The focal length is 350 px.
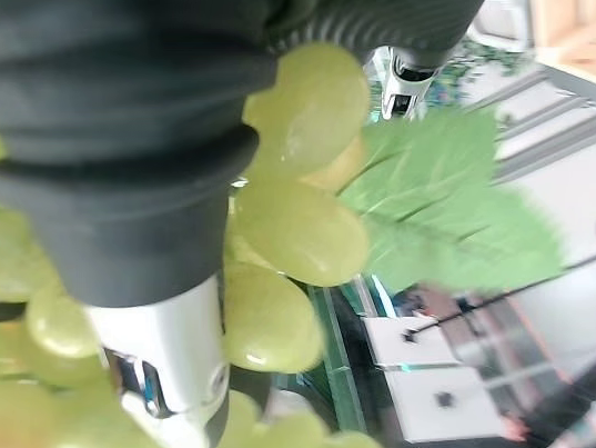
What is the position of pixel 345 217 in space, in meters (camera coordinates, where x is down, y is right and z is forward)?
(-0.002, 0.012, 0.091)

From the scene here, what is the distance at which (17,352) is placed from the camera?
2.99 inches

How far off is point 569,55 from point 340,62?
583mm

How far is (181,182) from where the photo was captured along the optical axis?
0.052 meters

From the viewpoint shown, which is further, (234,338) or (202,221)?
(234,338)

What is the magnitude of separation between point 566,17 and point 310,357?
61.0cm

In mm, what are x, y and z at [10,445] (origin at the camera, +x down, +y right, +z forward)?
(43, -56, 64)

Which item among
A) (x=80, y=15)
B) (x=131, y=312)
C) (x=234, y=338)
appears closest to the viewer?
(x=80, y=15)

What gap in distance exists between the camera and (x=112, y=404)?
0.248 ft

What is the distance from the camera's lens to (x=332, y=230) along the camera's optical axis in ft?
0.292

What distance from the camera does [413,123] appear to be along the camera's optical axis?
0.389ft

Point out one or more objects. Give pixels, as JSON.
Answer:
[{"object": "grapes", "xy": [284, 237]}]

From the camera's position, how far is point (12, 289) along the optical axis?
0.078 metres

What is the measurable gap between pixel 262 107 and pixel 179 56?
34 millimetres

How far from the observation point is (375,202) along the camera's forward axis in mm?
121

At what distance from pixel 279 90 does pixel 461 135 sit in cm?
7.1

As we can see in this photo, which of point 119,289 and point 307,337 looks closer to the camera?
point 119,289

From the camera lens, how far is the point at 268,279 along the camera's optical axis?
89mm
